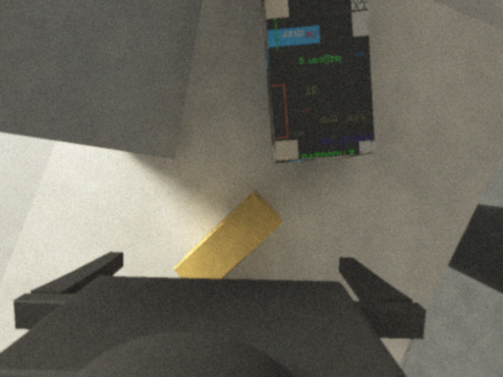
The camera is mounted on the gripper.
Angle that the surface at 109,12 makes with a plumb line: 0°
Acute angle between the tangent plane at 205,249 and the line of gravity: 90°
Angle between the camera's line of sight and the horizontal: 86°
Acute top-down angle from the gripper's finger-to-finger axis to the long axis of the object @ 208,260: 45°
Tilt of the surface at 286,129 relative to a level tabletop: 0°
